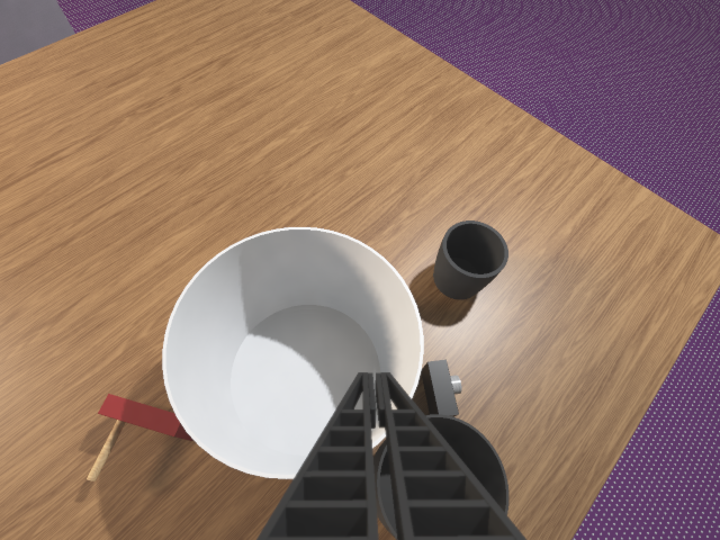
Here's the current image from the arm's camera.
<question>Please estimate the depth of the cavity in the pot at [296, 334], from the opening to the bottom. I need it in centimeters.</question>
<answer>15.2</answer>
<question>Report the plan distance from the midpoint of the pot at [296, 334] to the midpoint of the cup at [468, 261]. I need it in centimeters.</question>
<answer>24.5</answer>
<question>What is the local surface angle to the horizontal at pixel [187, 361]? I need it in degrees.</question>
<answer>85</answer>
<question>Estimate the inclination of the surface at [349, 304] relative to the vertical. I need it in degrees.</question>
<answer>12</answer>
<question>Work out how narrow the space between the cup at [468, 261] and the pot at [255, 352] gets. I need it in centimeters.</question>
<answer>9.5</answer>
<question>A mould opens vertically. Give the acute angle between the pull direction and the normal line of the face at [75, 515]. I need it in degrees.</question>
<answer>0</answer>
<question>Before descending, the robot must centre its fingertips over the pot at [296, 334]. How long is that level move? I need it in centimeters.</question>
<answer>9.6</answer>
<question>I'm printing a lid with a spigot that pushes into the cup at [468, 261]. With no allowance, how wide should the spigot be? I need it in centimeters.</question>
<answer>7.3</answer>
